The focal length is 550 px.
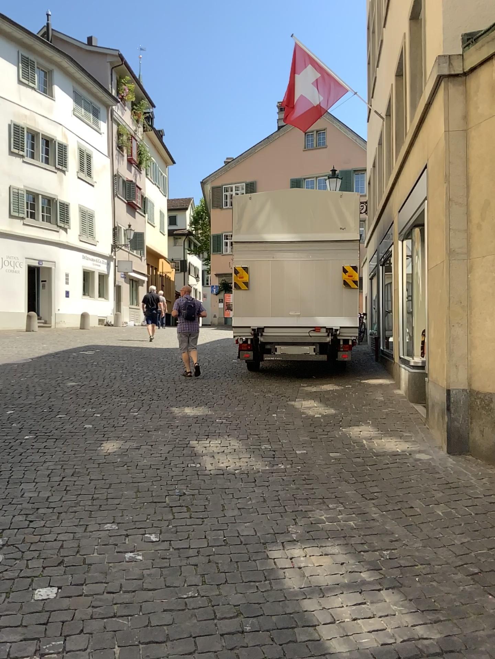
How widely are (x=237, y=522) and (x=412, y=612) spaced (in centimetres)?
131

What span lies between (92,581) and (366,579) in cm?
145

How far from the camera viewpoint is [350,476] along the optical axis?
4.51 metres

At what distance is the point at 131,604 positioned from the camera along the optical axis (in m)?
2.67

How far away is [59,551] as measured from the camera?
319 cm

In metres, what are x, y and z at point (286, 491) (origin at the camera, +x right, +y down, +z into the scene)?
(0.29, 1.25, 4.19)

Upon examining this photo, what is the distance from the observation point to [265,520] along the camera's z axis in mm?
3680

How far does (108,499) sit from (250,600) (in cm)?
162

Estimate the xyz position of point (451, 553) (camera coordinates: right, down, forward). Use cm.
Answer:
(119, 133, 323)

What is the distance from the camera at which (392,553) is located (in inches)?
127

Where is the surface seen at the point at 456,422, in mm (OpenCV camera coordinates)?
(1860, 848, 4914)

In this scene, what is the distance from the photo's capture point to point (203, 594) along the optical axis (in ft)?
9.08

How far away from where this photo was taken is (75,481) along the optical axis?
4340 mm

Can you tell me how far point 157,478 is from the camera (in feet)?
14.5

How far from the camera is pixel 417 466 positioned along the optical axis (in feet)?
15.4
